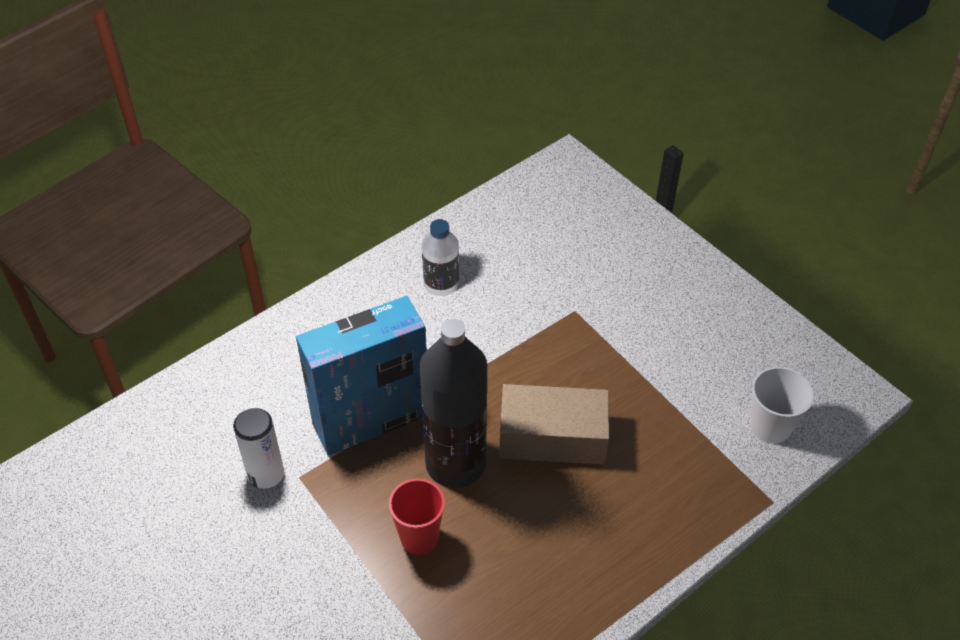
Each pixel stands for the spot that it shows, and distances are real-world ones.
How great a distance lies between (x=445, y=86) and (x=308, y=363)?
2.107 meters

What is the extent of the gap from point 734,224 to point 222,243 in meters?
1.411

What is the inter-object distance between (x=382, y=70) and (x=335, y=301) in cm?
182.1

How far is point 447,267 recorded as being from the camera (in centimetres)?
182.6

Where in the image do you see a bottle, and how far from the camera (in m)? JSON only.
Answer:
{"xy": [440, 259], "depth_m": 1.808}

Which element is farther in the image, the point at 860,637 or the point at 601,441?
the point at 860,637

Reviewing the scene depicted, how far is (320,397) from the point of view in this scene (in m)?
1.574

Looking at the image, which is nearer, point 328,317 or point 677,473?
point 677,473

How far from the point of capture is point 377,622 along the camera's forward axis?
152.5 centimetres

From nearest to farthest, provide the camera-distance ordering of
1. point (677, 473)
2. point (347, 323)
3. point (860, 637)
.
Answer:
point (347, 323) → point (677, 473) → point (860, 637)

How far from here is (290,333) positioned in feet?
5.996

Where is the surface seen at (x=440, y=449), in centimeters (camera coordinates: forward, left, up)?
(158.1, 5.4, -17.6)

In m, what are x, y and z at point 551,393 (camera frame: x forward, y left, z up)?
(1.674, -0.103, -0.106)

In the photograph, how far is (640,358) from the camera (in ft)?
5.908

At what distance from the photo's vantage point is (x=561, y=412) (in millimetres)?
1653

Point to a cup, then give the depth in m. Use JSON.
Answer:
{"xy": [781, 399], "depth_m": 1.716}

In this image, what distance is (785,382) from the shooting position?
66.65 inches

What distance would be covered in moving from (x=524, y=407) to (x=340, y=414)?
0.857ft

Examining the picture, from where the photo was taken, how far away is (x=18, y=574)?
5.136 feet
